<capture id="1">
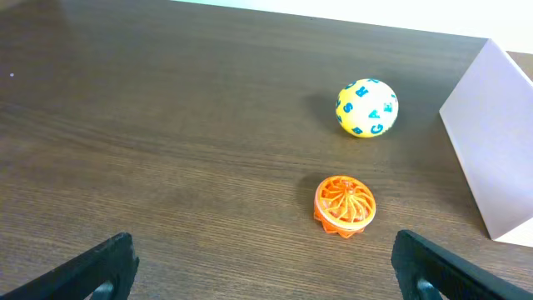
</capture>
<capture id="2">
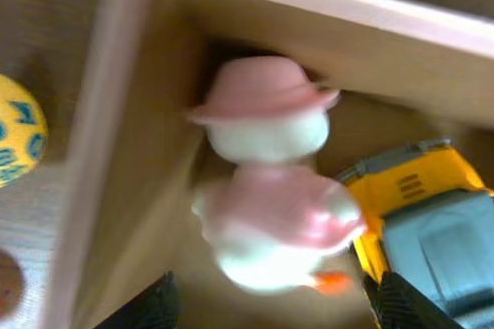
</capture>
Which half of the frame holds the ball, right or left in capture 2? left
